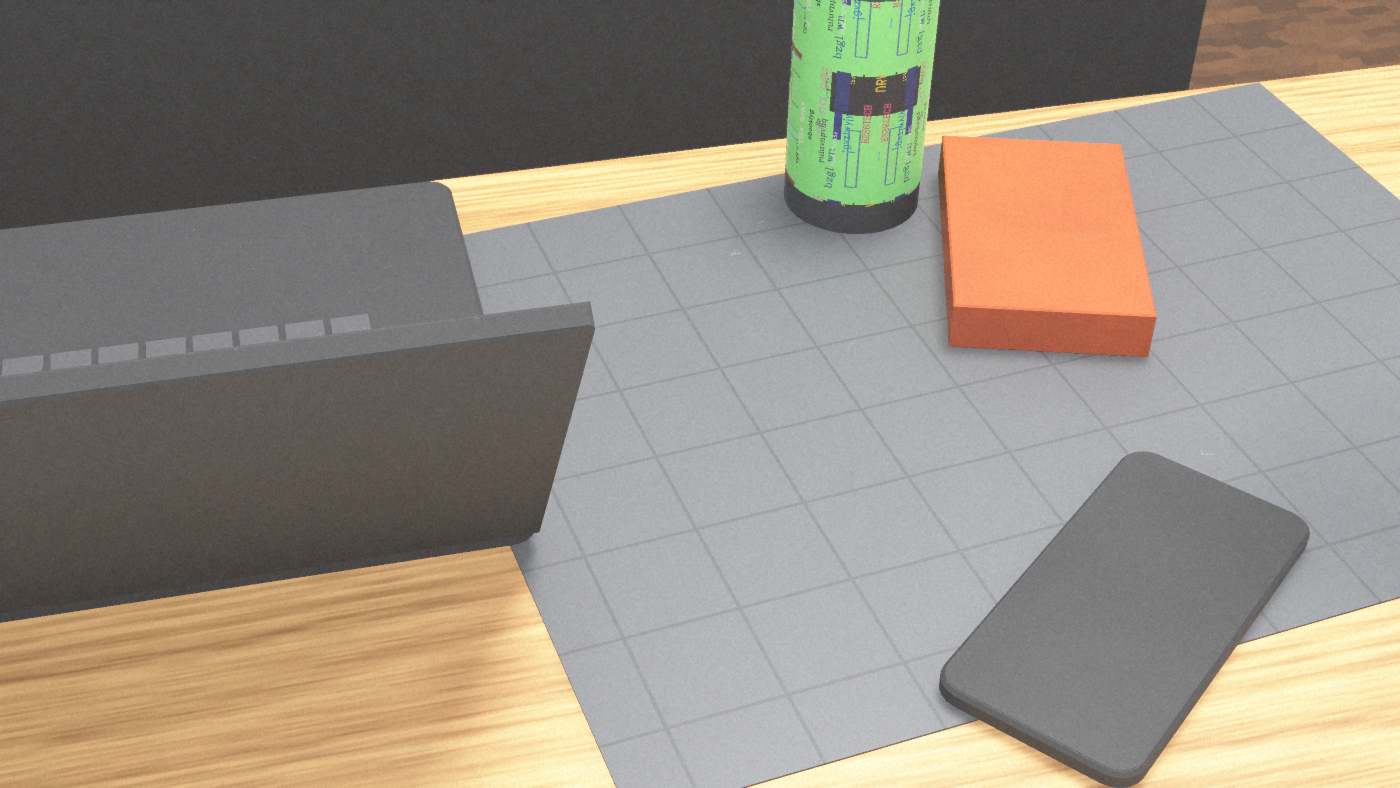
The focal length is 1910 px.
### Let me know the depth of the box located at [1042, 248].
Roughly 84.4 cm.

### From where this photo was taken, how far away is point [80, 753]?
Roughly 64.1 cm.

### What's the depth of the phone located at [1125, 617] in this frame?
Roughly 68.8 cm.

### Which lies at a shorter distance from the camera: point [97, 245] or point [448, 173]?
Point [97, 245].

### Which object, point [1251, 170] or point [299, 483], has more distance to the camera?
Point [1251, 170].

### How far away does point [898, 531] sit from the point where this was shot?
Roughly 73.3 cm.

